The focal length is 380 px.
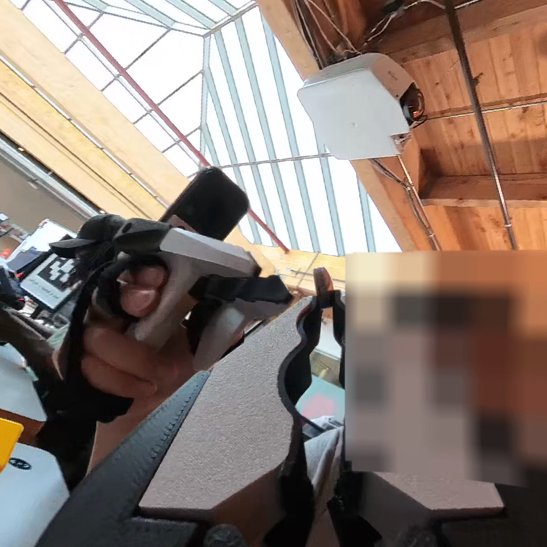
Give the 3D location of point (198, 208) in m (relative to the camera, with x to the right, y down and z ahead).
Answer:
(-0.052, -0.045, 0.309)

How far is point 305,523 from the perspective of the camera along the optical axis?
14.30 inches

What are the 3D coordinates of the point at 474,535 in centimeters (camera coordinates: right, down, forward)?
(3.2, 4.2, 5.0)

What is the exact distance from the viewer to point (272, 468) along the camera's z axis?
0.219 feet

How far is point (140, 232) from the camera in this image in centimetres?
22.2

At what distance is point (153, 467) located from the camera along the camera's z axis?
7.1cm

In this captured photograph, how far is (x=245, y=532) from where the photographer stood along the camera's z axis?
64 mm

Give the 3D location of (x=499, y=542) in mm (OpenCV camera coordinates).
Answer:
(35, 42, 48)

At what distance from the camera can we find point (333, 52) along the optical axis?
2646 millimetres

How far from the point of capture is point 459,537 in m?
0.050

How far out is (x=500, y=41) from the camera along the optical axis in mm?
2338

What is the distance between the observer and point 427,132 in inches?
126.50
